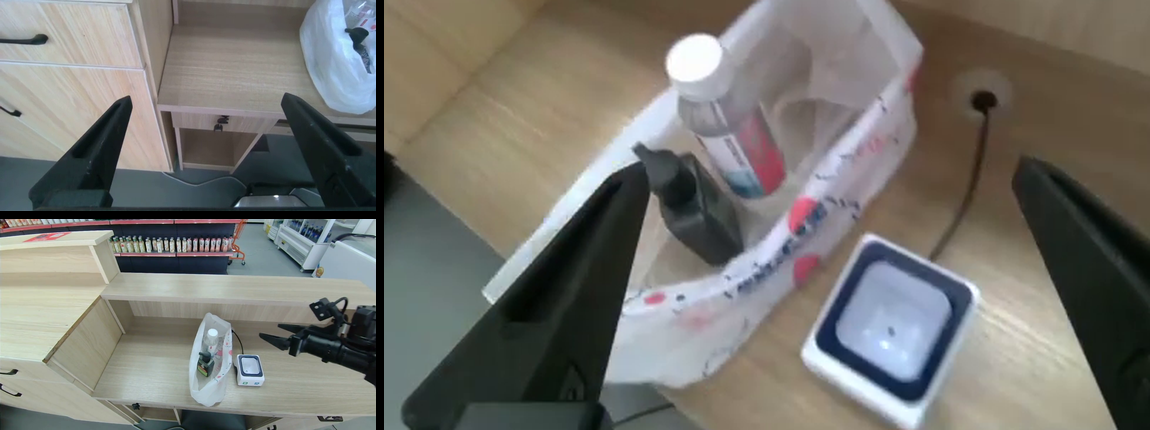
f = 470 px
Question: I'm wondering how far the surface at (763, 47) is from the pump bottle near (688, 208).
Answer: approximately 14.4 cm

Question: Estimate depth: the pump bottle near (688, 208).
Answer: approximately 37.0 cm

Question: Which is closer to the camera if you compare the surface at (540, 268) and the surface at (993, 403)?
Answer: the surface at (540, 268)

